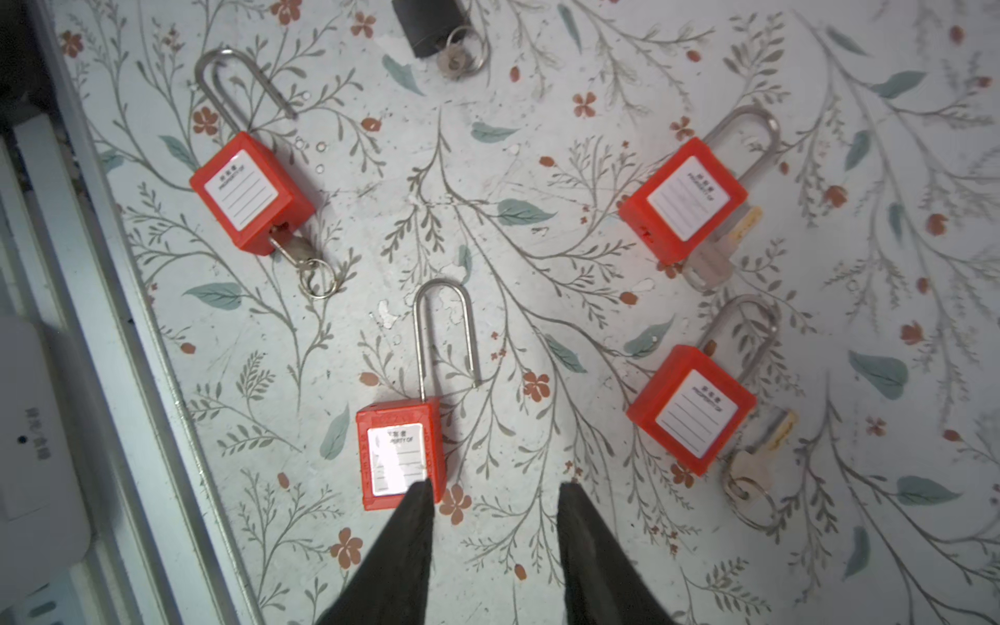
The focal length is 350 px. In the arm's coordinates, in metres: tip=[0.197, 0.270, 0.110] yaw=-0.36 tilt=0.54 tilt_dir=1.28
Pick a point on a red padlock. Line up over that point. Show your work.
Red padlock: at (682, 209)
Where the gripper would land: (499, 415)
Error right in the picture: about 0.090 m
Error up in the picture: about 0.097 m
Picture right, in the arm's axes = (cos(yaw), sin(yaw)) = (cos(-0.36), sin(-0.36)) = (0.936, -0.352)
Picture up, in the arm's axes = (-sin(yaw), cos(yaw)) = (0.352, 0.936)
Move = error right * picture right + error up * picture up = 0.090 * (0.936, -0.352) + 0.097 * (0.352, 0.936) = (0.118, 0.059) m
Target = tip + move = (0.197, 0.270) + (0.118, 0.059) = (0.315, 0.329) m
Length of the move = sqrt(0.118^2 + 0.059^2) = 0.132 m
Lined up before the move (within 0.02 m)? 0.132 >= 0.02, so no
